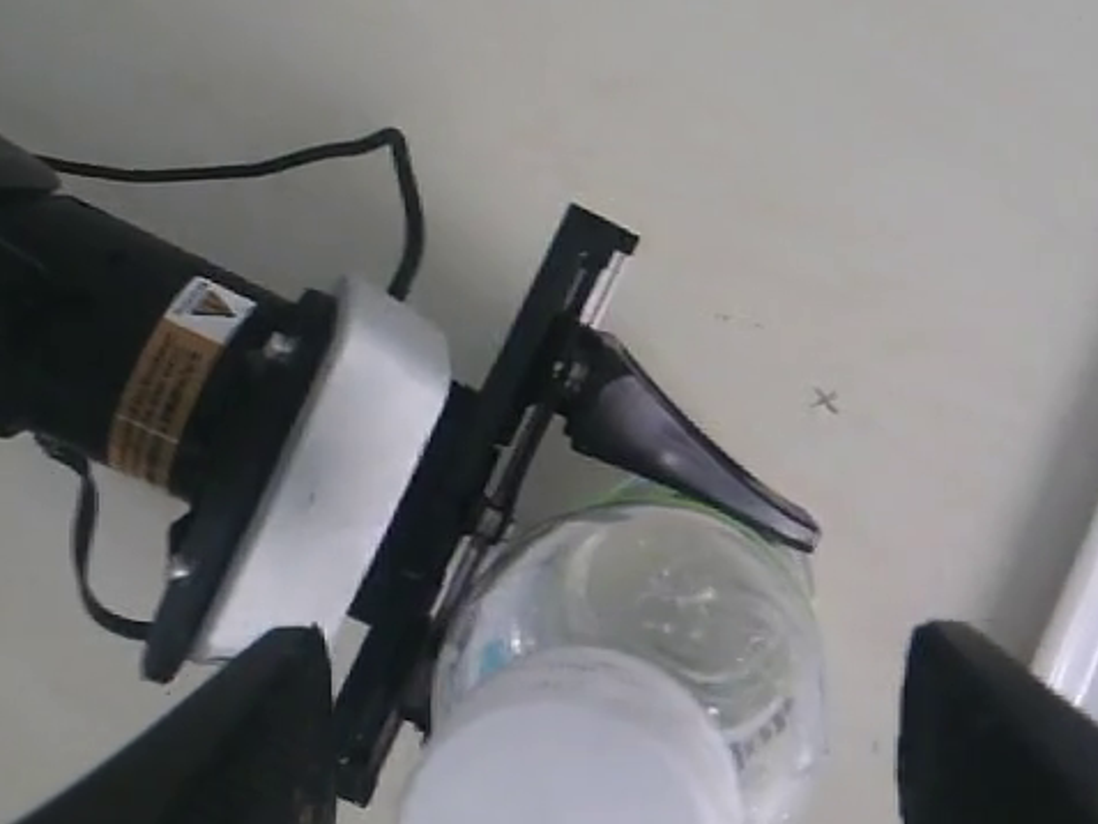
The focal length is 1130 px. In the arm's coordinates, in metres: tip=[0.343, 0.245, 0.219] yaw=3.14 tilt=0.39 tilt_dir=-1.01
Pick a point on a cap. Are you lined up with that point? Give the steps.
Cap: pixel (569, 820)
Going straight down, the gripper lands at: (646, 672)
Gap right in the picture ~ -0.007 m
Gap up in the picture ~ -0.014 m
Picture right, in the arm's axes = (cos(yaw), sin(yaw)) = (cos(3.14), sin(3.14)) = (-1.000, 0.002)
Picture up, in the arm's axes = (-sin(yaw), cos(yaw)) = (-0.002, -1.000)
Move = gap right * picture right + gap up * picture up = -0.007 * (-1.000, 0.002) + (-0.014) * (-0.002, -1.000) = (0.007, 0.014) m
Target = tip + move = (0.343, 0.245) + (0.007, 0.014) = (0.350, 0.259) m
Distance to move = sqrt(0.007**2 + 0.014**2) = 0.016 m
Lined up (within 0.02 m)? 0.016 < 0.02, so yes
